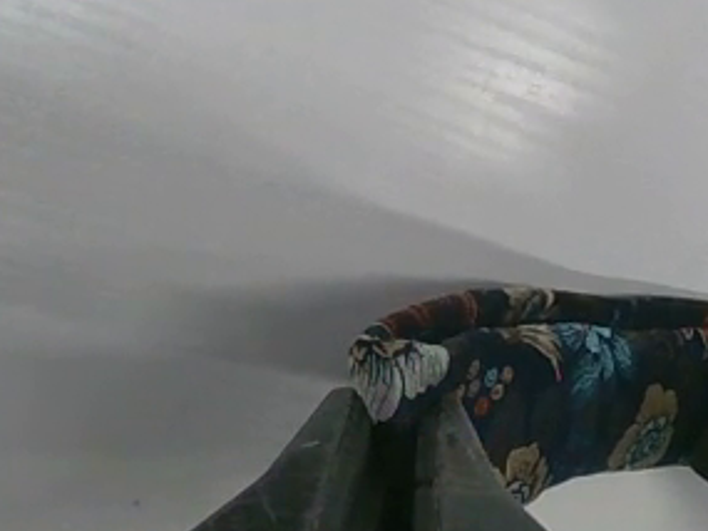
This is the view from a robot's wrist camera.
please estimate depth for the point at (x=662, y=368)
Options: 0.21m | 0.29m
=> 0.21m
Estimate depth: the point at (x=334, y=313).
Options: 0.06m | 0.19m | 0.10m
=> 0.19m
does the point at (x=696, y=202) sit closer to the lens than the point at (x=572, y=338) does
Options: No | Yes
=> No
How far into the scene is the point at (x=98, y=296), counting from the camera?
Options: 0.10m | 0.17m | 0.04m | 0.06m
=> 0.17m
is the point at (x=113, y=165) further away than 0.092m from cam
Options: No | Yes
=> Yes
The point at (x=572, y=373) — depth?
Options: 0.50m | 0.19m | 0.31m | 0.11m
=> 0.19m
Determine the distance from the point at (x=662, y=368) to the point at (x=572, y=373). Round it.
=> 0.03m
